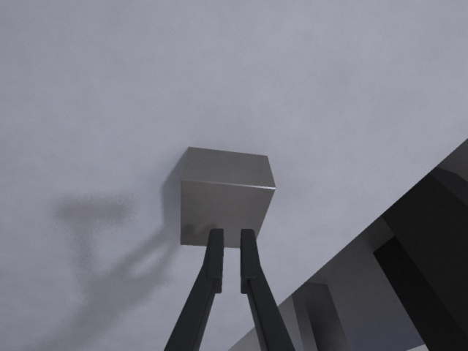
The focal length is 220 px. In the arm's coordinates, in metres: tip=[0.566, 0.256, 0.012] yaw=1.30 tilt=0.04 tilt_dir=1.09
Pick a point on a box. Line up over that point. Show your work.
Box: at (224, 194)
Spot straight below the gripper: (230, 199)
Gap right in the image ≈ -0.005 m
Gap up in the image ≈ 0.005 m
Image right, in the arm's axes = (cos(yaw), sin(yaw)) = (cos(1.30), sin(1.30)) = (0.267, 0.964)
Image up, in the arm's axes = (-sin(yaw), cos(yaw)) = (-0.964, 0.267)
Move = gap right × image right + gap up × image up = -0.005 × (0.267, 0.964) + 0.005 × (-0.964, 0.267) = (-0.006, -0.003) m
New position = tip + move = (0.566, 0.256) + (-0.006, -0.003) = (0.560, 0.253) m
Length of the move = √((-0.006)² + (-0.003)²) = 0.007 m
Lined up already (within 0.02 m)? 0.007 < 0.02, so yes
